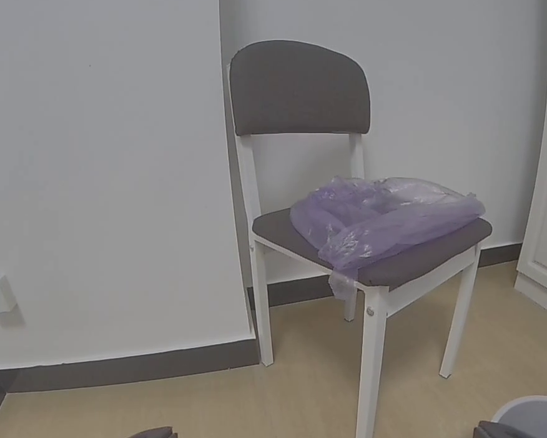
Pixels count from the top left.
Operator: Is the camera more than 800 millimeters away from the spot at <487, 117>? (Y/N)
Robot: Y.
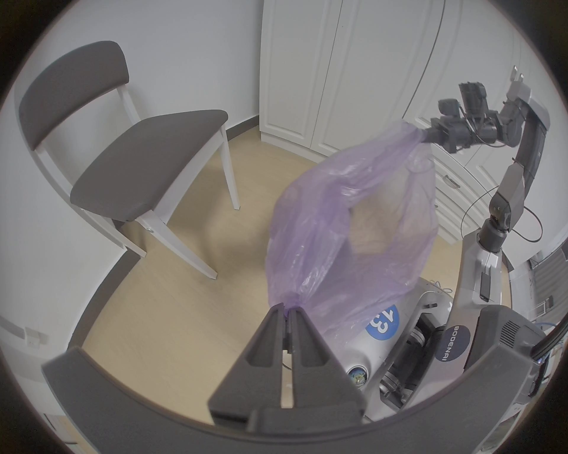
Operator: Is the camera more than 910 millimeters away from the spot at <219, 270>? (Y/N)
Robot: N.
